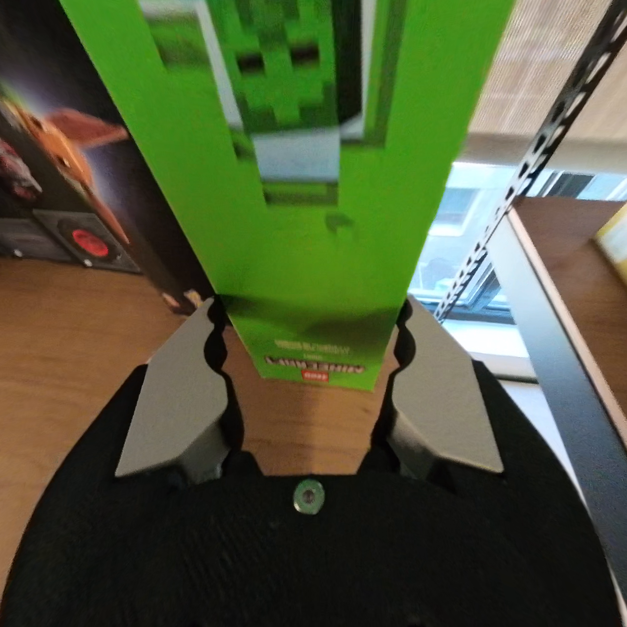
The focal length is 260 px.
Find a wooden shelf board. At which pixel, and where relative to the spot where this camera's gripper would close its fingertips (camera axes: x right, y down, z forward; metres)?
(68, 339), offset (-0.226, 0.037, 0.090)

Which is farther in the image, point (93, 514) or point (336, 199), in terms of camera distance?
point (336, 199)

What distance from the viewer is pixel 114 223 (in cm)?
16.0

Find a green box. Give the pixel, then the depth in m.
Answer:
[298,237], 0.089 m

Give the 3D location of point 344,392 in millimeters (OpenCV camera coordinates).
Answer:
(25, 62, 207)

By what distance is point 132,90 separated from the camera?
61 mm

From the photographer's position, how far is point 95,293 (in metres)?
0.276

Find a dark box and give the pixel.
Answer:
(85, 210)

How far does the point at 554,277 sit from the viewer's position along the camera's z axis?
277 mm

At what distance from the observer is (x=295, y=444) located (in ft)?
0.610

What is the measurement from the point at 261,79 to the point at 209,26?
0.039ft

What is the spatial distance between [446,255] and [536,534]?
585 millimetres

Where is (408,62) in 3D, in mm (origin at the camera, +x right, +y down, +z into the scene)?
(18, -49, 51)

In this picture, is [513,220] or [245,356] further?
[513,220]

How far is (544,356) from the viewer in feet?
0.883

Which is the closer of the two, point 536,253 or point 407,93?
point 407,93

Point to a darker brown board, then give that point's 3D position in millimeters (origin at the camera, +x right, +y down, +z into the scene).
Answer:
(570,258), at (284, -61, 292)

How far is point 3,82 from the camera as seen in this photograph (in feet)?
0.357

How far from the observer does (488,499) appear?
53mm

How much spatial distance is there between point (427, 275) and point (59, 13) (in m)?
0.658

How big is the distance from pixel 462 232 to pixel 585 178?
0.167 m
